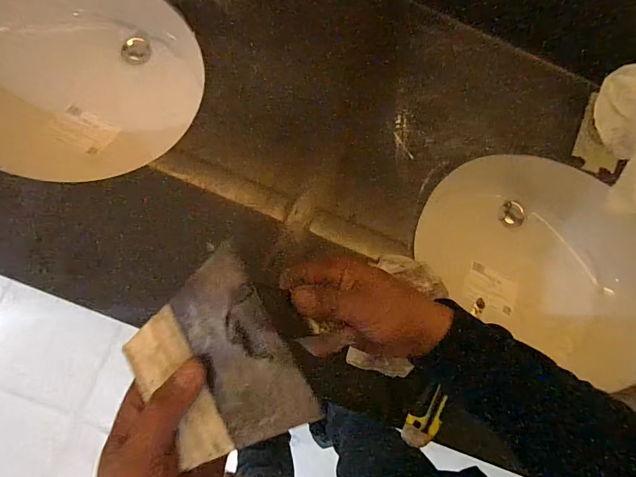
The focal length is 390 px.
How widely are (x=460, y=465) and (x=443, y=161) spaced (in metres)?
0.494

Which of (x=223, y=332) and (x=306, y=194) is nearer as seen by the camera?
(x=223, y=332)

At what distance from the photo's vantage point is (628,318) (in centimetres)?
66.8

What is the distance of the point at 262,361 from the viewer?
0.727ft

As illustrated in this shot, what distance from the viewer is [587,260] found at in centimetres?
71.3

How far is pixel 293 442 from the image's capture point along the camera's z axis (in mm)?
1252

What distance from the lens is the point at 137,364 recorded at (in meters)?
0.249

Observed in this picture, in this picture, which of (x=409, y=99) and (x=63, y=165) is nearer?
(x=409, y=99)

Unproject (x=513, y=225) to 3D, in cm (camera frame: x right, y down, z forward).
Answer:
(40.6, -2.7, 79.0)

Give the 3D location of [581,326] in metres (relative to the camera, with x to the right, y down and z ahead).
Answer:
(0.477, 0.158, 0.691)

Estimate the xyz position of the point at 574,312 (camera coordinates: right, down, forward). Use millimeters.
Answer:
(488, 139, 726)

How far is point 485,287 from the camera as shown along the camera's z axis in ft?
2.386

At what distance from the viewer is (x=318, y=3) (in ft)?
1.811

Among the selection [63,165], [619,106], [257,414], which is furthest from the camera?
[63,165]

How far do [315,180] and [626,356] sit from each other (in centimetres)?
62.7

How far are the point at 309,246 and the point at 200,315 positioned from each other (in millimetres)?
314

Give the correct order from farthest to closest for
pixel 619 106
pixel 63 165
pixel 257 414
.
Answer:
pixel 63 165, pixel 619 106, pixel 257 414

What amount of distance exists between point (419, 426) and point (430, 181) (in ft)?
1.093

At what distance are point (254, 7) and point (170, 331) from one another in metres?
0.499

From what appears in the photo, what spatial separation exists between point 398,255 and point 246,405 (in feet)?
1.169

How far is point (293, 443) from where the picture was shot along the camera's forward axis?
124.3cm

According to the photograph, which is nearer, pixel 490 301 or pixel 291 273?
pixel 291 273

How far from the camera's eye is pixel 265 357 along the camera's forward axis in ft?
0.725
